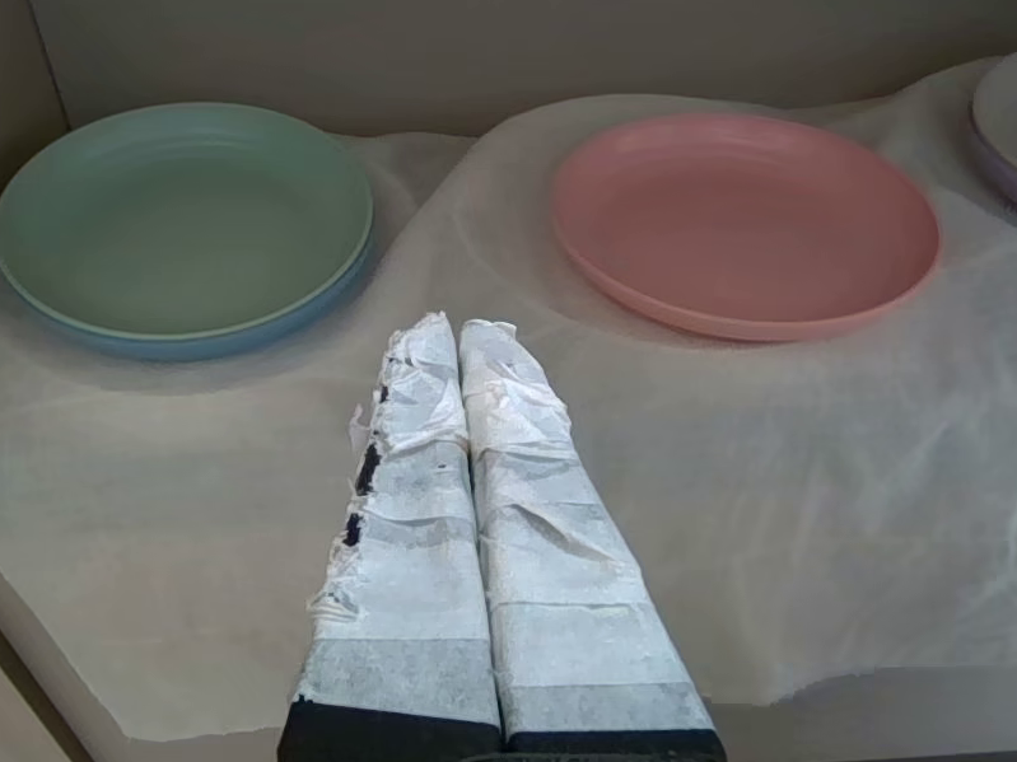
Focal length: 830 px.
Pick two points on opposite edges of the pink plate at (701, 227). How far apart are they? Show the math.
True size: about 19.4 cm
Opposite edges: (555, 227), (937, 227)
Size in pixels = 937 - 555 = 382 px
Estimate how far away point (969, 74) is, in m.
0.53
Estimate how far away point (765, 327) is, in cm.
38.0
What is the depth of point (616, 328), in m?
0.41
